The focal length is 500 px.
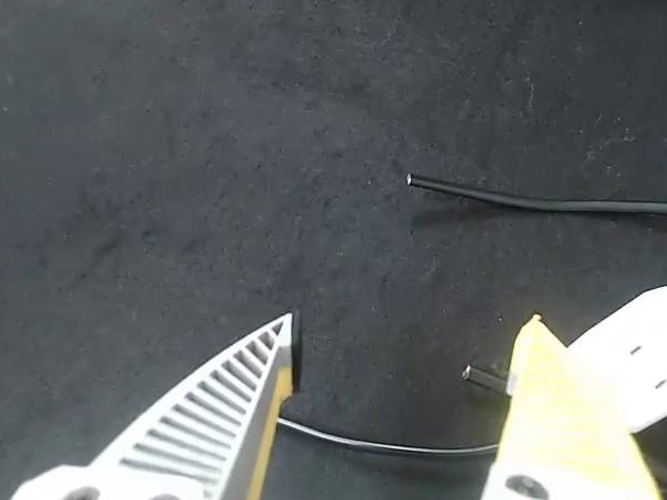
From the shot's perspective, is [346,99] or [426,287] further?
[346,99]

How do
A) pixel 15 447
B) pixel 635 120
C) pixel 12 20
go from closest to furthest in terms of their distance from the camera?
pixel 15 447, pixel 635 120, pixel 12 20

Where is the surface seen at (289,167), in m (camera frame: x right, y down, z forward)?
(-0.019, -0.036, 0.215)

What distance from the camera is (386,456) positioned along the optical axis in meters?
0.170

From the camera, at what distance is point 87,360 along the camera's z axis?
0.619 ft

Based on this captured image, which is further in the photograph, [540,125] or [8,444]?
[540,125]

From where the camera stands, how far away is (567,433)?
84 mm

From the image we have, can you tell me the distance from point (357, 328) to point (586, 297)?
84 millimetres

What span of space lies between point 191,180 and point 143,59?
0.076 meters

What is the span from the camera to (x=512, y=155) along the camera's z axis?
0.210 m

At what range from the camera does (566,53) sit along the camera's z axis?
0.228 metres

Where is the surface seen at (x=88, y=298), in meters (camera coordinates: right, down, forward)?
(-0.097, 0.019, 0.198)

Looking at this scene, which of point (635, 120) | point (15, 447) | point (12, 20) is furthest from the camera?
point (12, 20)

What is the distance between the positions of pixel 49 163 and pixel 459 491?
213mm

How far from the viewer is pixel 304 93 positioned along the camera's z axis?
22.9 centimetres

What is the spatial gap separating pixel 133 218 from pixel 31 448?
93 mm

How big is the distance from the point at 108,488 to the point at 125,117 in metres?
0.197

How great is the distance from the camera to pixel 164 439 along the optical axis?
8.4 centimetres

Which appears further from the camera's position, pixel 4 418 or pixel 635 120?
pixel 635 120

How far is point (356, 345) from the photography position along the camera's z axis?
0.605ft

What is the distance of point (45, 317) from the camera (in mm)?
196

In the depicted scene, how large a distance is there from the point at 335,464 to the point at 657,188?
0.163 meters

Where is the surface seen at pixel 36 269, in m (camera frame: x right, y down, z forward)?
(-0.122, 0.008, 0.204)
